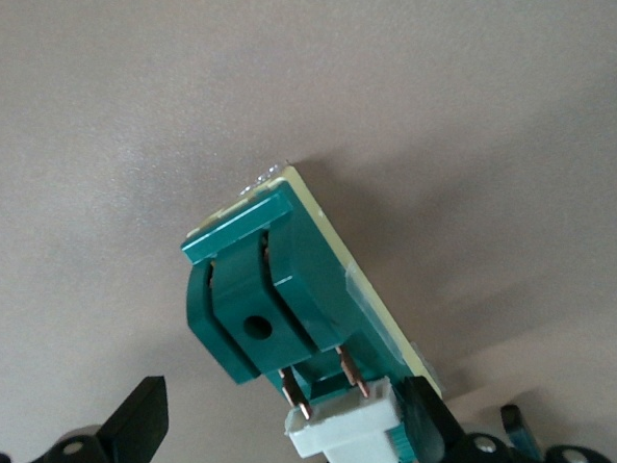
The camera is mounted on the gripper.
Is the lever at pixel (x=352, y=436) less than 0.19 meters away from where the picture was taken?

Yes.

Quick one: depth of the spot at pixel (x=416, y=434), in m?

0.131 meters.

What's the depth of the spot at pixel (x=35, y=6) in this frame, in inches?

5.4 inches.

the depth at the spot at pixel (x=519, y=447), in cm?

15.9 centimeters.

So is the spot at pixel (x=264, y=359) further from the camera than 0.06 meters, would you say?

Yes.

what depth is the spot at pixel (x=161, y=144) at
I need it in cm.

14.9 centimeters.

